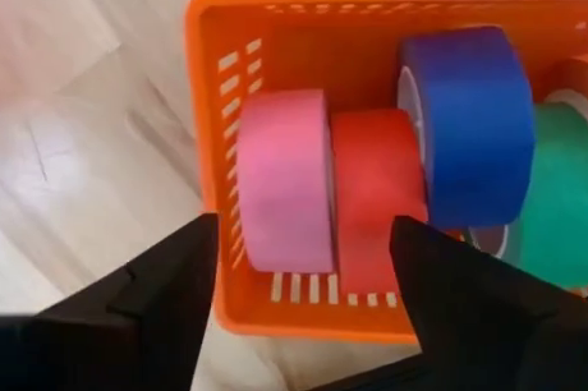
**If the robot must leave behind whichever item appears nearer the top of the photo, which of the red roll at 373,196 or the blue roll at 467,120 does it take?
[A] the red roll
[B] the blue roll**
[A]

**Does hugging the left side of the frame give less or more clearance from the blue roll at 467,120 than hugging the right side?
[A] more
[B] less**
[A]

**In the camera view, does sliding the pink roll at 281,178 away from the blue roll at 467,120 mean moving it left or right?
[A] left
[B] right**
[A]

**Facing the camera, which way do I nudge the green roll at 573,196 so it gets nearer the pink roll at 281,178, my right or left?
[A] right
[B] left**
[A]

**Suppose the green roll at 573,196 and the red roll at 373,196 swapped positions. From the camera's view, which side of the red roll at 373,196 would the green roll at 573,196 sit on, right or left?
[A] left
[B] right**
[A]

